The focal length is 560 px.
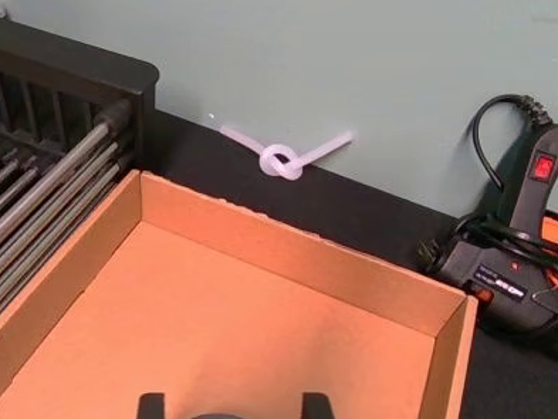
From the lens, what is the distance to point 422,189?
0.391 m

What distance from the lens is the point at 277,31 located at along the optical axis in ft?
1.187

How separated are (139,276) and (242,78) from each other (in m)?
0.160

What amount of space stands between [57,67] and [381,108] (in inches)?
7.78

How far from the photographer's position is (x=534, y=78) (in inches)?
12.57

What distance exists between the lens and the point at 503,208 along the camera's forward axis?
12.53 inches

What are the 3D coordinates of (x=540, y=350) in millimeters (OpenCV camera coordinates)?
(143, 78, 319)

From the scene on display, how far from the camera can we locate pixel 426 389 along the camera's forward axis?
0.939ft

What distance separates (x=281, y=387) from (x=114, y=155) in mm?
155

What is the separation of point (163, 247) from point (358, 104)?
0.505ft

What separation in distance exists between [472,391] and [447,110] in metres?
0.162

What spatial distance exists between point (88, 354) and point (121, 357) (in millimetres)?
17

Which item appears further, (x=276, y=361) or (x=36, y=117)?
(x=36, y=117)

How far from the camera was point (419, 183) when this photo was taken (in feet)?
1.275

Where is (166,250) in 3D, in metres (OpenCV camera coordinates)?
(-0.068, 0.025, 0.333)

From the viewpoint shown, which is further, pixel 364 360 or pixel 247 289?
pixel 247 289

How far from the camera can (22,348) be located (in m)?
0.257

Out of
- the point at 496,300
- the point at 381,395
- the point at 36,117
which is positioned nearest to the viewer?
the point at 381,395

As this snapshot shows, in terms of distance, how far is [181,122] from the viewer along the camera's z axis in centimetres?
43.5

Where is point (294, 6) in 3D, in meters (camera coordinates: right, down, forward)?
(0.008, -0.122, 0.347)

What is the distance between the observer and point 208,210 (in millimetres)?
322

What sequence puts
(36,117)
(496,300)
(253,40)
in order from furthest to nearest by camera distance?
(253,40)
(36,117)
(496,300)

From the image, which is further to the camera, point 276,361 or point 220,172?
point 220,172
